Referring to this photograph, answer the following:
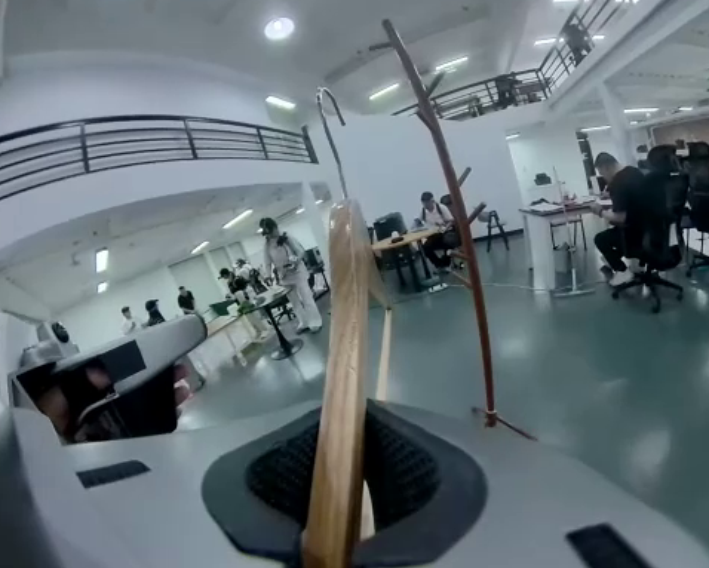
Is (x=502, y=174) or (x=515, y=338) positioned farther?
(x=502, y=174)

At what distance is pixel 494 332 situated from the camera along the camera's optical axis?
1754 mm

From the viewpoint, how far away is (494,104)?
4866 millimetres

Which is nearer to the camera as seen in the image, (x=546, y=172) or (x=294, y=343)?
(x=294, y=343)

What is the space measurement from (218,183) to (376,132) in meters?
3.523

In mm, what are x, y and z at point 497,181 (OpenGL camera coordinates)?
(3028, 2183, -4097)

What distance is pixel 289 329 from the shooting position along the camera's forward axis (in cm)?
361.2

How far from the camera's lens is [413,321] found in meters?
2.509

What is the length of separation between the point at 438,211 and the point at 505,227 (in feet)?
7.019

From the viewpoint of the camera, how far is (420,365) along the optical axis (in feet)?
5.736

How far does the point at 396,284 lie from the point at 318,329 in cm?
162.2

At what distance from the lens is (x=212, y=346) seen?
160.56 inches

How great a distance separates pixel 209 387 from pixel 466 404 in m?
3.198

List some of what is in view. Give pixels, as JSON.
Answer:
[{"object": "clothes hanger", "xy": [343, 398]}]

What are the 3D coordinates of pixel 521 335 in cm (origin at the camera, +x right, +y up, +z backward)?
(136.5, -41.5, -157.1)

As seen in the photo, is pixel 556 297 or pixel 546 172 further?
pixel 546 172

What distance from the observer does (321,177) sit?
5.330 meters

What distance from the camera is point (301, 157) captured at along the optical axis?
5245mm
